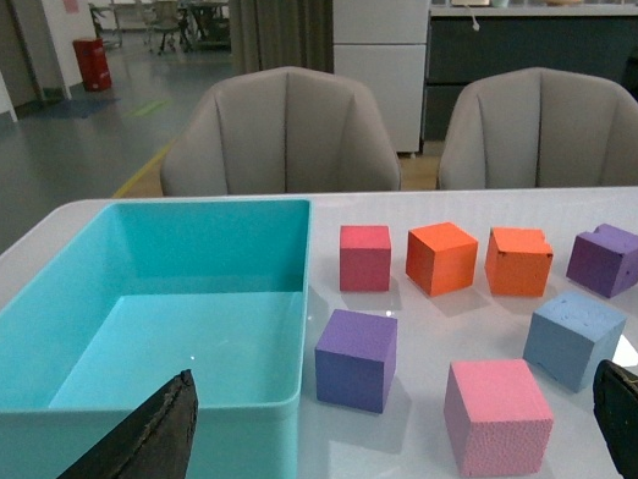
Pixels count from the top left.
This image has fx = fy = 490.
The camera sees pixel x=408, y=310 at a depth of 0.54m.
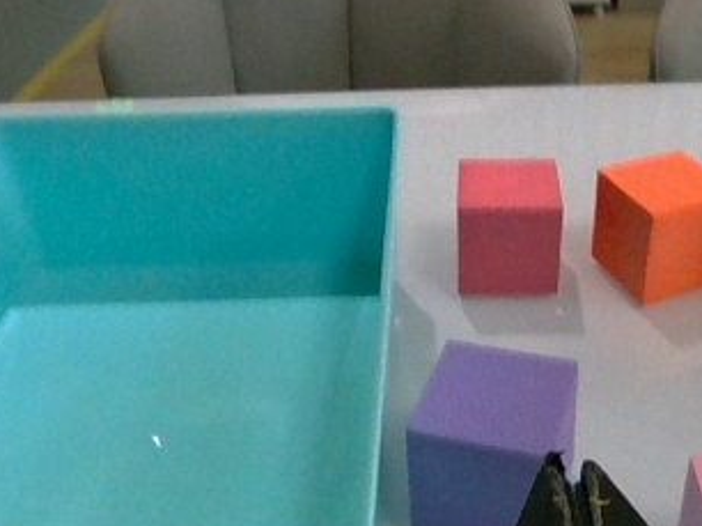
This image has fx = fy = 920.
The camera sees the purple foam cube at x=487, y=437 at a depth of 0.34m.
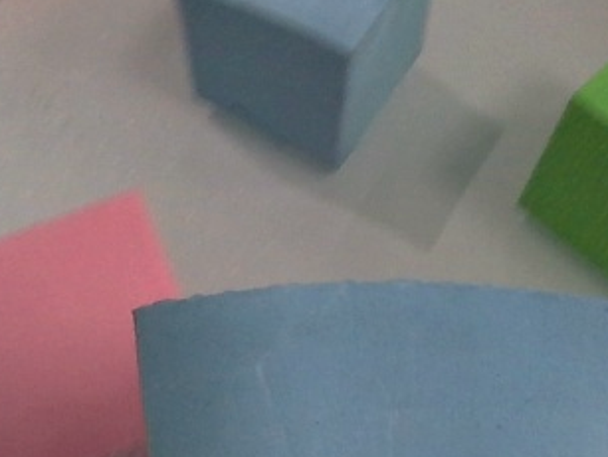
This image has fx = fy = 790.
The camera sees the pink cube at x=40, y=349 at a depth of 0.18m.
